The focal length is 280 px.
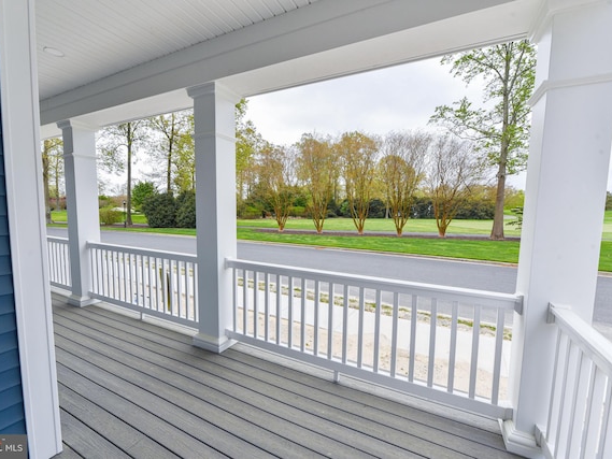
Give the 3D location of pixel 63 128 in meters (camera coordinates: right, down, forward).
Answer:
(-3.25, -1.36, 3.58)

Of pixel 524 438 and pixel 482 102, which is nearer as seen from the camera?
pixel 524 438

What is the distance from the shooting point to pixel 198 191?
261cm

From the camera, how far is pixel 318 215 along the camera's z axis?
496cm

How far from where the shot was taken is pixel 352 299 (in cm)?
451

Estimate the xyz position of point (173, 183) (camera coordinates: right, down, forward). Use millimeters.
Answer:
(-3388, -1182, 6919)

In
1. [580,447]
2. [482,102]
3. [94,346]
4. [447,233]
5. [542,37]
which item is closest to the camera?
[580,447]

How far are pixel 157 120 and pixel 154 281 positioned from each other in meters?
5.41

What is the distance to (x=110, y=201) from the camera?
863cm

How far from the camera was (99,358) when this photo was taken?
2.50 meters

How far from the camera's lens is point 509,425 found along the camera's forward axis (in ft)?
5.61

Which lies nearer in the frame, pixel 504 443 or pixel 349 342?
pixel 504 443

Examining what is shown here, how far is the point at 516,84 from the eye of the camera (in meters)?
2.86

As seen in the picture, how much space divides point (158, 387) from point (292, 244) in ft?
13.1

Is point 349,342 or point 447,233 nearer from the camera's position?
point 349,342

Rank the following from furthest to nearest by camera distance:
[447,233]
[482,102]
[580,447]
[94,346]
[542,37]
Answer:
[447,233], [482,102], [94,346], [542,37], [580,447]

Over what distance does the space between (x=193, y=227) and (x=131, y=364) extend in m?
5.27

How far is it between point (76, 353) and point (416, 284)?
314cm

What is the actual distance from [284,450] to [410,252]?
365cm

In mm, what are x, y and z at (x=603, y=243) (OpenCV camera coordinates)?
(1640, 77, 1581)

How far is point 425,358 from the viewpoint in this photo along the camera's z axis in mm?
2728

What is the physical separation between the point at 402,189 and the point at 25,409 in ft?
13.8

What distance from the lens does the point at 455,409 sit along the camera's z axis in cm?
198
